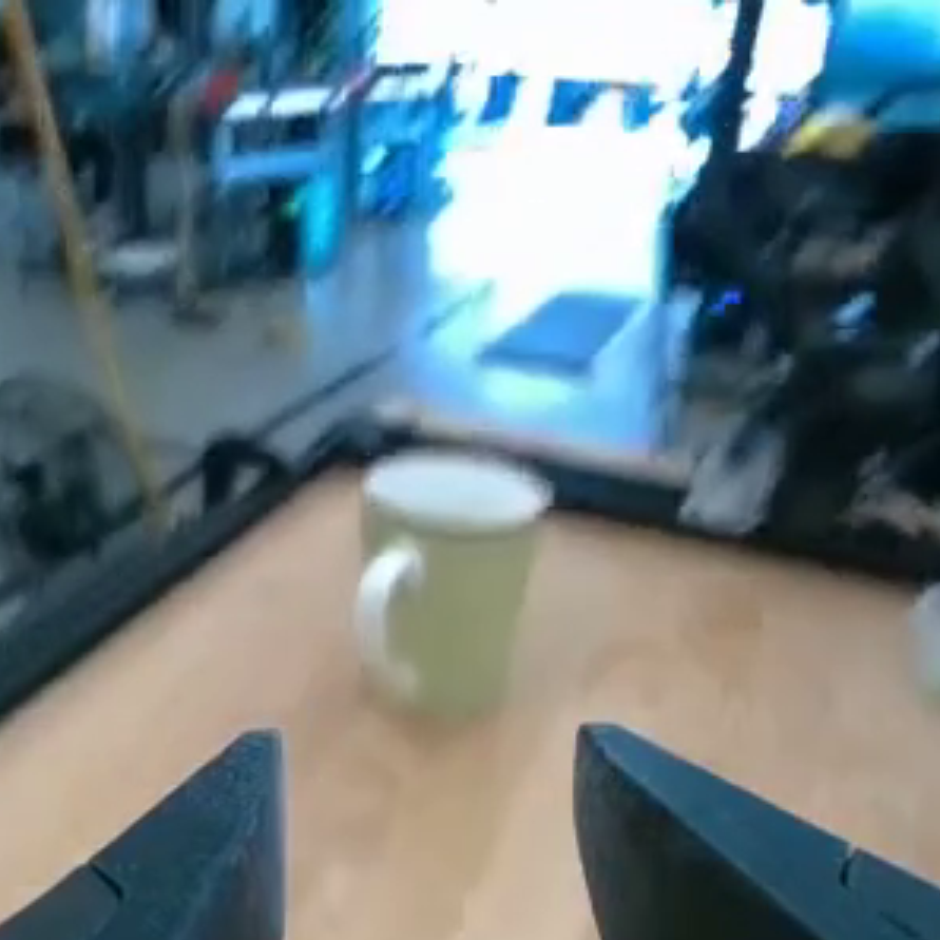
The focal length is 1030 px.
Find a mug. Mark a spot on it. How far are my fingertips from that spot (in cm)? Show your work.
Where the fingertips would meet: at (423, 759), depth ≈ 11.0 cm
Mug: at (457, 504), depth ≈ 50.5 cm
Forward = object depth − fingertip depth = 50.5 − 11.0 = 39.5 cm
Right of the fingertips ≈ 5.3 cm
Down from the fingertips ≈ -5.6 cm
Distance = √(forward² + right² + down²) = √(39.5² + 5.3² + (-5.6)²) = 40.2 cm
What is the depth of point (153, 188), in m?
4.75
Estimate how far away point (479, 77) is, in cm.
471.0
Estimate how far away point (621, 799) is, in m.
0.09
